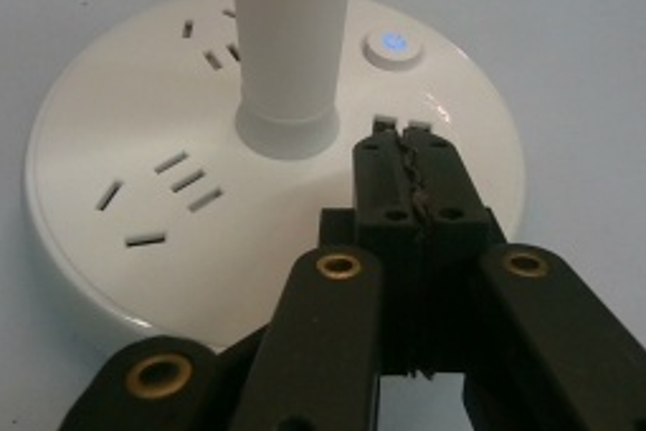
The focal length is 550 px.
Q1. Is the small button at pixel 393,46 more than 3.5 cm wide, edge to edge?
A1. No

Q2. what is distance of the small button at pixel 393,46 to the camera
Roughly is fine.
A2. 0.15 m

